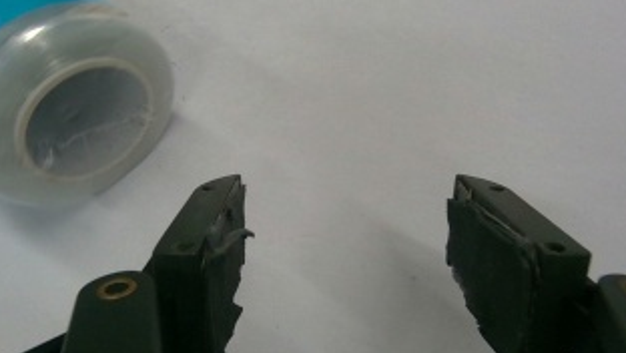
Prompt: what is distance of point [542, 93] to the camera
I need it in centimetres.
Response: Somewhere near 14.9 centimetres.

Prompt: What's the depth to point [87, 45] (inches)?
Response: Roughly 4.2 inches from the viewpoint.

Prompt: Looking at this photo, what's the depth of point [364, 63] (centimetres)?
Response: 15.8 centimetres, roughly.

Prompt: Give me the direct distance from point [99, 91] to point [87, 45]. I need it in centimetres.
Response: Roughly 1.7 centimetres in a straight line.

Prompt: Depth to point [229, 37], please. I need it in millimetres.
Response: It's 166 millimetres away.

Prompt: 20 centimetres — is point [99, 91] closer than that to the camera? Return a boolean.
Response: true

